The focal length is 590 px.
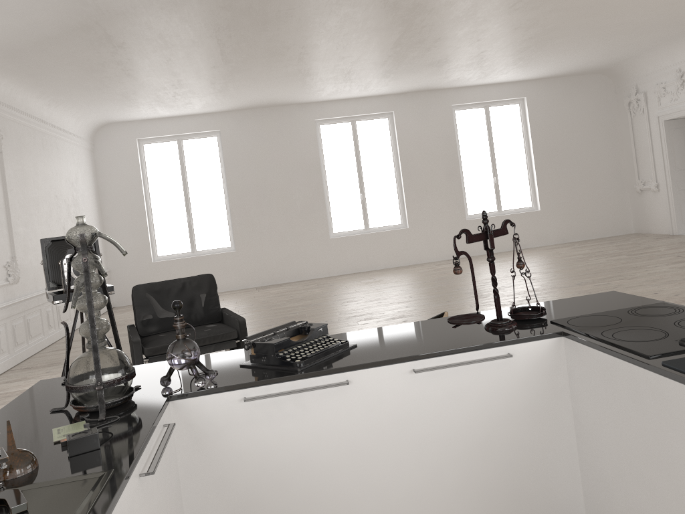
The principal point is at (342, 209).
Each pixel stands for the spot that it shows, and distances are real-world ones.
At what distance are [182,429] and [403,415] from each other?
30.8 inches

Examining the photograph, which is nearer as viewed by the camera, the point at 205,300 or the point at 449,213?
the point at 205,300

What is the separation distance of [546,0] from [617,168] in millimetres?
7391

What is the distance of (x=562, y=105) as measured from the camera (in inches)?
540

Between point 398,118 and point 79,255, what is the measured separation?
11.6 m

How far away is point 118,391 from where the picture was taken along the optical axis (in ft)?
6.46

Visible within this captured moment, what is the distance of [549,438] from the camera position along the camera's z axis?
222cm

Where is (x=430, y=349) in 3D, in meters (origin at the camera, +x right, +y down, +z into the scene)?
(0.33, 0.52, 2.21)

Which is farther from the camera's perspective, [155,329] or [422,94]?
[422,94]

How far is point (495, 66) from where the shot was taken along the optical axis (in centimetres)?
1157

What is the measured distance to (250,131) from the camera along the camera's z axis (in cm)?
1276

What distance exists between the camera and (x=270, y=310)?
931 cm

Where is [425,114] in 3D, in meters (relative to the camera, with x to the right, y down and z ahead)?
(1.87, -2.14, 13.28)

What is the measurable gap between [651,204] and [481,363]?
12.7m

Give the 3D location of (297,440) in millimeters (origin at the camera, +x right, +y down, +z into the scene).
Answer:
(-160, 817, 2097)

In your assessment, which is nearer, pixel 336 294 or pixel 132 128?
pixel 336 294

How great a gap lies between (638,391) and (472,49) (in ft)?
29.2

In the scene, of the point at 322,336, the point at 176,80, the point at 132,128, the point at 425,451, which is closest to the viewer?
the point at 425,451

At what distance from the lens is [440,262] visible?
13.0m

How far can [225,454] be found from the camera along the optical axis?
2.06 meters

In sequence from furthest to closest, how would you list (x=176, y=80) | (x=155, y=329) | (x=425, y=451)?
(x=176, y=80), (x=155, y=329), (x=425, y=451)

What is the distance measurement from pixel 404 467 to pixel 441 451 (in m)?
0.15

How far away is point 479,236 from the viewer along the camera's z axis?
7.85ft
